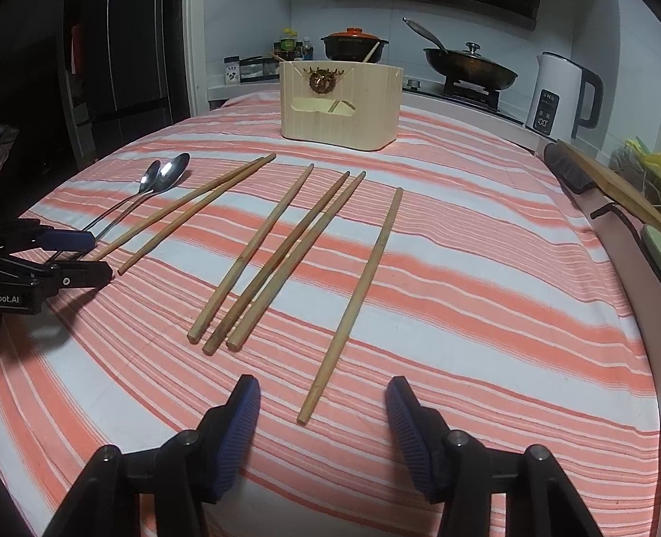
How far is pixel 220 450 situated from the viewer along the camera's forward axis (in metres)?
0.062

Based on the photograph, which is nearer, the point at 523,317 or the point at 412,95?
the point at 523,317

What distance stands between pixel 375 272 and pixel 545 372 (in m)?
0.122

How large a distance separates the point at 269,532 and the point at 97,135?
6.146 feet

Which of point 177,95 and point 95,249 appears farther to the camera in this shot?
point 177,95

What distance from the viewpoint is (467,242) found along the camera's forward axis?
213 mm

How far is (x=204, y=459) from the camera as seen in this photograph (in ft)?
0.189

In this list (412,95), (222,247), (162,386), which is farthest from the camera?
(412,95)

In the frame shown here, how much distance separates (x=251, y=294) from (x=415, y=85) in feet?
2.799

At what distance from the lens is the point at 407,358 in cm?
13.4

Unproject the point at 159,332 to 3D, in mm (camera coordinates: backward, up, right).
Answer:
(-136, -33, -93)

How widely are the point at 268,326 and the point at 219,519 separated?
97 millimetres

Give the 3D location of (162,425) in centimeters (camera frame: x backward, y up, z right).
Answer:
(-9.7, -6.6, -7.3)

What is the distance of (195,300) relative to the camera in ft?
0.513

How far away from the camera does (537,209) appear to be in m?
0.274

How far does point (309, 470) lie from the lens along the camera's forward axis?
0.090 meters

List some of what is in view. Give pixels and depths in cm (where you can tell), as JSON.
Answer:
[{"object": "pan", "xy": [469, 68]}, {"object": "single chopstick", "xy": [357, 298], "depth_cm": 16.3}, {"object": "long wooden board", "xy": [620, 188]}, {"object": "orange-lidded pot", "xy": [355, 41]}]

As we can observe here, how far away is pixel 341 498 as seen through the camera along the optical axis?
8.2 cm
